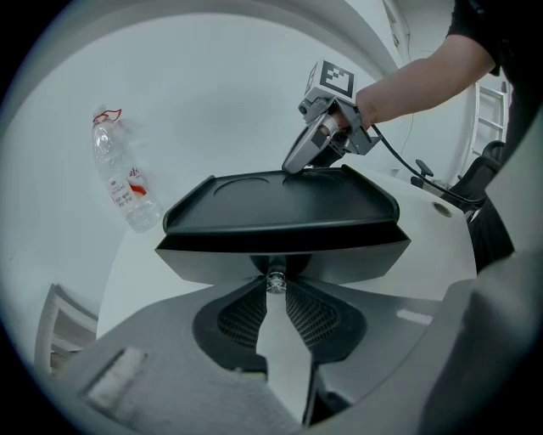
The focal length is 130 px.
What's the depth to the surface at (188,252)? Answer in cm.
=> 11.1 cm
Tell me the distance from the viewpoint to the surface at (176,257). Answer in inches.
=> 4.6 in
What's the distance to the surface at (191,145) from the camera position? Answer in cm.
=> 28.4 cm
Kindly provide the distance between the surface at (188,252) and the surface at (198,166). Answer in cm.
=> 30.0 cm
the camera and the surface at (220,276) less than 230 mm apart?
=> yes
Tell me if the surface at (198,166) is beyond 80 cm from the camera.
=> no
